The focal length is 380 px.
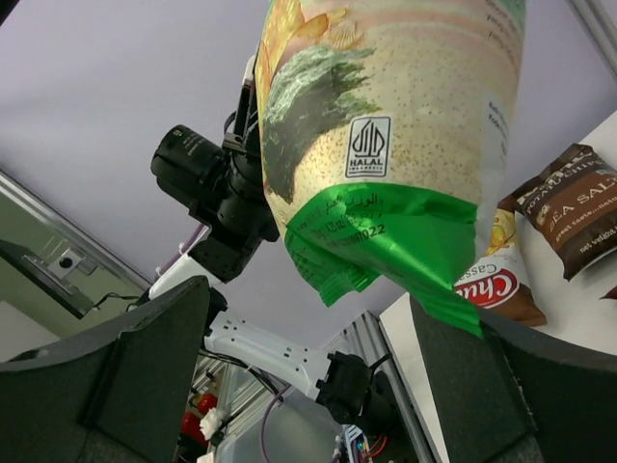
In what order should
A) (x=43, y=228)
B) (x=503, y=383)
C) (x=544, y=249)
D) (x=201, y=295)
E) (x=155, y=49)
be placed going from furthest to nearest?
1. (x=43, y=228)
2. (x=155, y=49)
3. (x=544, y=249)
4. (x=201, y=295)
5. (x=503, y=383)

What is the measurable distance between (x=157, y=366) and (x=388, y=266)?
6.8cm

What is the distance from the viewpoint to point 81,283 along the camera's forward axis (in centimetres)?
81.7

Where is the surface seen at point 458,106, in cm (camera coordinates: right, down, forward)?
(3.6, -3.1, 9.1)

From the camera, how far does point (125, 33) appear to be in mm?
684

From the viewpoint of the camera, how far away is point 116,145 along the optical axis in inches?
29.59

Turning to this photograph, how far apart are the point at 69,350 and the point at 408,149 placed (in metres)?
0.085

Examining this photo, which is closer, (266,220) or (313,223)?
(313,223)

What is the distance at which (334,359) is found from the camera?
58.5 centimetres

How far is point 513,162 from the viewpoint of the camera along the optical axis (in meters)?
0.811

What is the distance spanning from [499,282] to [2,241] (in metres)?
0.890

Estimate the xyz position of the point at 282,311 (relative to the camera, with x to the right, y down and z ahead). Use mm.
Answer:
(-70, 179, 898)

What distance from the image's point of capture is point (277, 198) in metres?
0.124

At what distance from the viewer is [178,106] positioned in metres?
0.734

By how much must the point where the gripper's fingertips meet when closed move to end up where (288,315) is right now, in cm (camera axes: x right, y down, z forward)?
(-5.5, 17.2, 75.5)

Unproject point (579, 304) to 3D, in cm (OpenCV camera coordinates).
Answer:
(36.7, 9.4, 51.2)

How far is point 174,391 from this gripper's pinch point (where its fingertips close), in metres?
0.060

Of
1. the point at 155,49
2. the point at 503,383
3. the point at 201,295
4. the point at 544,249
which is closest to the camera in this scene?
the point at 503,383

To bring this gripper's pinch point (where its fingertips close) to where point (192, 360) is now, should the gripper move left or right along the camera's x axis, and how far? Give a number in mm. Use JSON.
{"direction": "left", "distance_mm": 40}

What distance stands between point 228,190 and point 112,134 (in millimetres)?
535

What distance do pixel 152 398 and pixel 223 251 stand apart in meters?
0.296

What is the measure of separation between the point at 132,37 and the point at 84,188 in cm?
31.6

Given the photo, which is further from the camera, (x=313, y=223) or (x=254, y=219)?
(x=254, y=219)

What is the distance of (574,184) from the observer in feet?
1.955

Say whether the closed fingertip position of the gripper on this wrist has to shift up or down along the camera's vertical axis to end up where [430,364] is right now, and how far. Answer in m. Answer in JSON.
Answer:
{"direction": "down", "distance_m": 0.024}

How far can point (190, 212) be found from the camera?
0.377 meters

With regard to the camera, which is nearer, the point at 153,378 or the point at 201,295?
the point at 153,378
